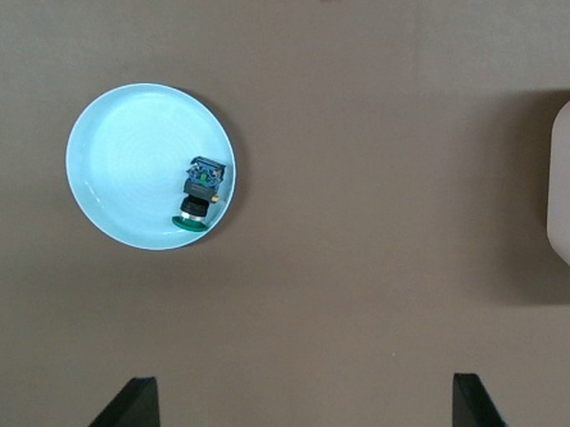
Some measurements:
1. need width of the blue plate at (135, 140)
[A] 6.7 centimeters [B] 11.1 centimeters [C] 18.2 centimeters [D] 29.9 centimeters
[C]
